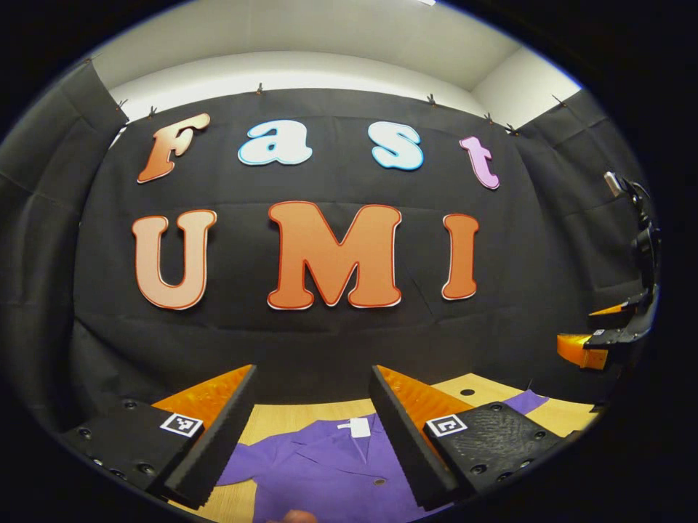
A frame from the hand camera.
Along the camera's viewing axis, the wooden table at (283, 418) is 55.3 cm out.
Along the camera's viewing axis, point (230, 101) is 64.4 cm out.
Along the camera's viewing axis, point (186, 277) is 56.3 cm out.
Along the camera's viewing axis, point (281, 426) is 50.7 cm out.
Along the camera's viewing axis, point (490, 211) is 80.4 cm out.
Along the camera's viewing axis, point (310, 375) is 64.6 cm out.
